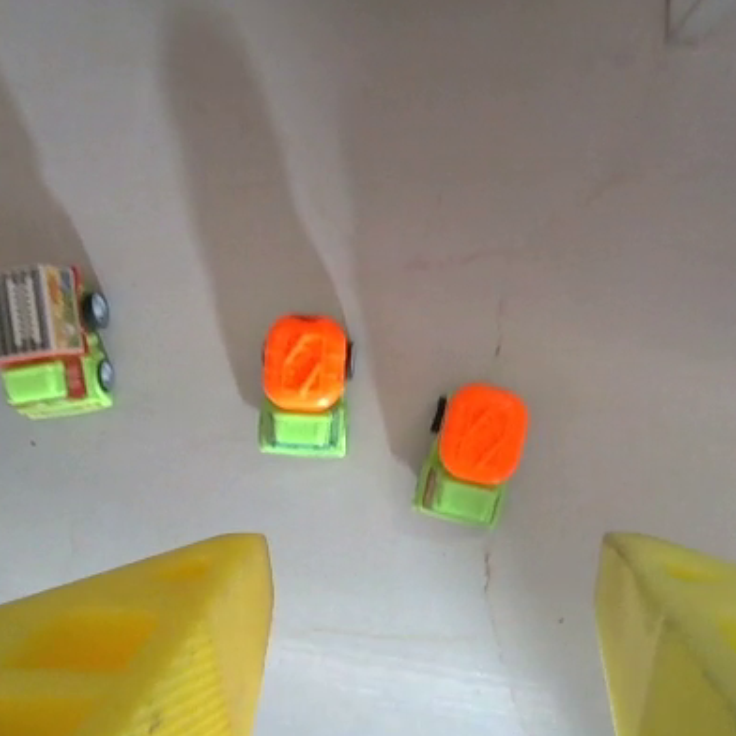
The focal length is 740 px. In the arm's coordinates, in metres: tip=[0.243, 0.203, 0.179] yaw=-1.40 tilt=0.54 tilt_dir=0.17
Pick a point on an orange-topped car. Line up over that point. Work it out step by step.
Orange-topped car: pixel (481, 425)
Going straight down, the gripper lands at: (433, 448)
Error right in the picture: about 0.015 m
Error up in the picture: about 0.008 m
Picture right, in the arm's axes = (cos(yaw), sin(yaw)) = (cos(-1.40), sin(-1.40)) = (0.170, -0.985)
Picture up, in the arm's axes = (-sin(yaw), cos(yaw)) = (0.985, 0.170)
Move = error right * picture right + error up * picture up = 0.015 * (0.170, -0.985) + 0.008 * (0.985, 0.170) = (0.010, -0.013) m
Target = tip + move = (0.243, 0.203) + (0.010, -0.013) = (0.253, 0.190) m
Distance to move = sqrt(0.010^2 + (-0.013)^2) = 0.016 m
Lined up already (within 0.02 m)? 0.016 < 0.02, so yes
